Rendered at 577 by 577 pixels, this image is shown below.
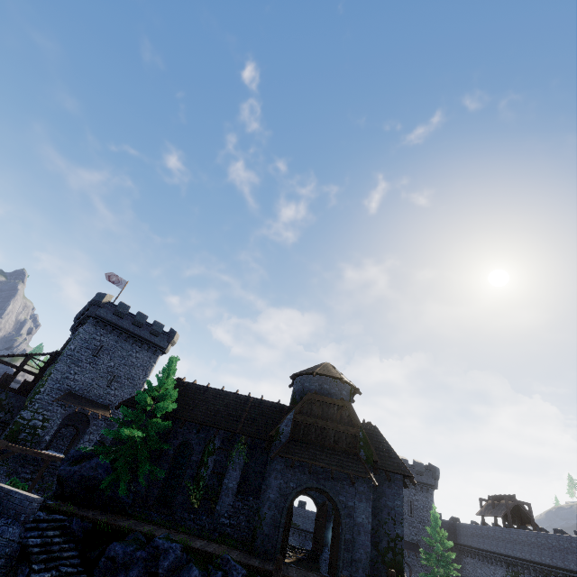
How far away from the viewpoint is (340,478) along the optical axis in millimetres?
17484

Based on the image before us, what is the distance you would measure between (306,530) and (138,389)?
34693 mm

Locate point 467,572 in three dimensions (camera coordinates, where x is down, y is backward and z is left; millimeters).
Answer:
(40510, -41219, -25569)

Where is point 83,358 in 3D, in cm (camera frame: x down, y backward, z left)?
(816, -3369, 2395)

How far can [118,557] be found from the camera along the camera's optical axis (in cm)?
1209

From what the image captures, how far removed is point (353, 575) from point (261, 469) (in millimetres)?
7772

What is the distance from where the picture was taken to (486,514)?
1540 inches

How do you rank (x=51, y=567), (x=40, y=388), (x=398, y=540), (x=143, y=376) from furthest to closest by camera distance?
(x=143, y=376) > (x=40, y=388) > (x=398, y=540) > (x=51, y=567)

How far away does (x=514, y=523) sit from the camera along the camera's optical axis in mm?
39344

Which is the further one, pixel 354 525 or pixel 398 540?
pixel 398 540

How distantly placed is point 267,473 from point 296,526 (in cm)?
3881

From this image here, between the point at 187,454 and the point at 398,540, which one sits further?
the point at 187,454

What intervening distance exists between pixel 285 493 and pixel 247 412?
23.4 feet

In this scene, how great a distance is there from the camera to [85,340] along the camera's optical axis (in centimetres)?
3431

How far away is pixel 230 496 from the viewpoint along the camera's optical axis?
19.1 metres

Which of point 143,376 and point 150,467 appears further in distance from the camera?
point 143,376

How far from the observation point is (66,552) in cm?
1200

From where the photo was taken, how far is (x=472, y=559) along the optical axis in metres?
40.6

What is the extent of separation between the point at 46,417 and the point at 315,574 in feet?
100

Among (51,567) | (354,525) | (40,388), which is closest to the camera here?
(51,567)

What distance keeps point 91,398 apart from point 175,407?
1995cm

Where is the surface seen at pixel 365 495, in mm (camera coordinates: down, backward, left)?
(12170, -16969, -4534)

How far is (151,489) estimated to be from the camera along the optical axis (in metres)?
19.5
